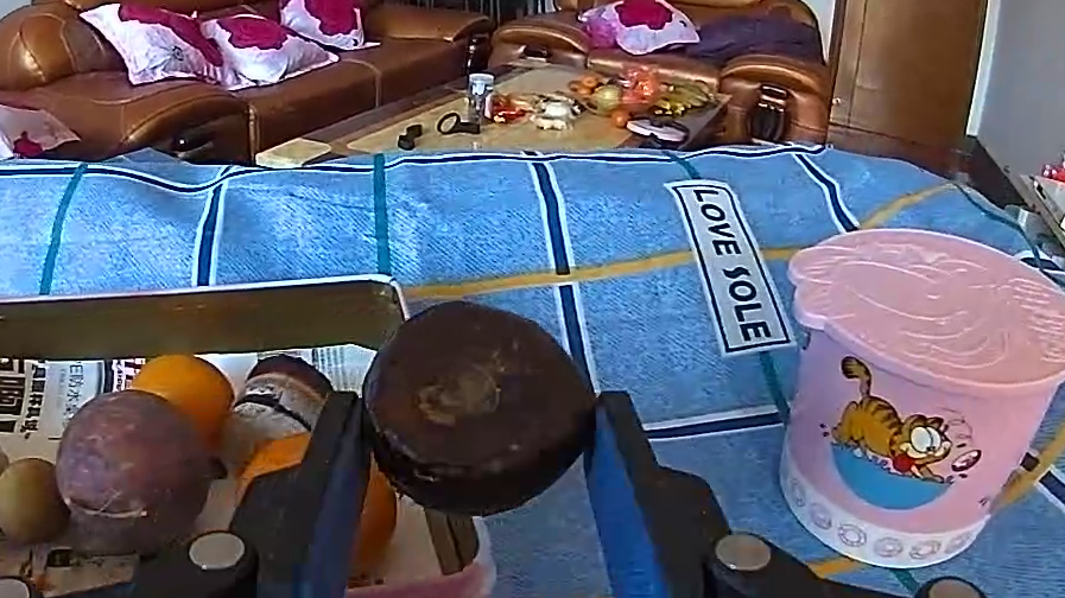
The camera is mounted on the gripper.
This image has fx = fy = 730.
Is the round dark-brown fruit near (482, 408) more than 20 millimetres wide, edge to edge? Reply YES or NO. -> YES
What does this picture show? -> A gripper holds a round dark-brown object over a table with a blue checked cloth, with a box of fruit on the left, a pink cartoon bucket on the right, and brown leather sofas behind.
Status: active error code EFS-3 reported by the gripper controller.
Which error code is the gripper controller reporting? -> The gripper controller is reporting error code EFS-3.
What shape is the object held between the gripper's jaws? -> Round, slightly flattened
